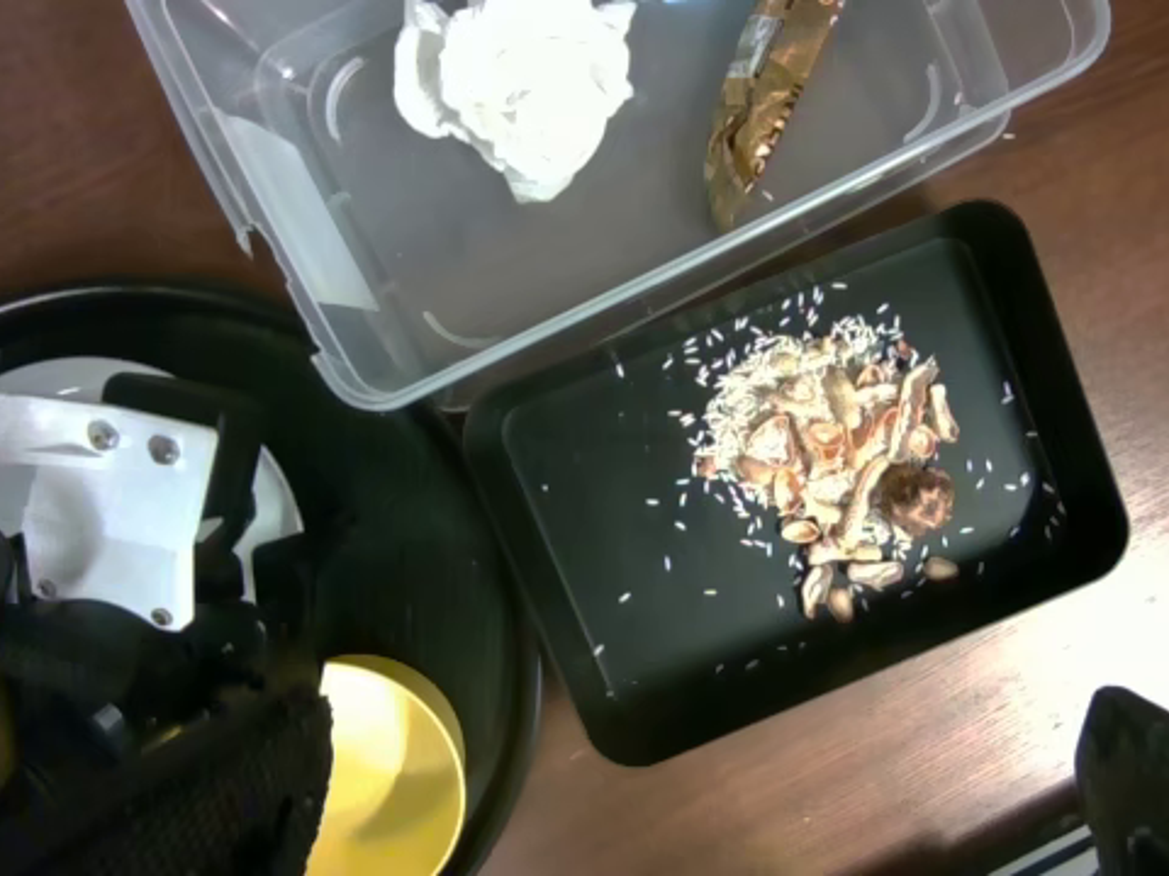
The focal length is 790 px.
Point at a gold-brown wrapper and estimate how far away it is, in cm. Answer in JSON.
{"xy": [780, 45], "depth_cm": 35.3}
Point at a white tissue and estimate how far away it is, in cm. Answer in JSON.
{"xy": [515, 64], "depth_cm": 31.4}
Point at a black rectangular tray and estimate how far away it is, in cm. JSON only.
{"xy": [683, 641], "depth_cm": 39.8}
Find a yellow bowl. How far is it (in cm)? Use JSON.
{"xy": [390, 830], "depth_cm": 38.3}
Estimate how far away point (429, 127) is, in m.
0.341
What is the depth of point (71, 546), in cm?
23.6
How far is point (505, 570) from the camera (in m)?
0.389
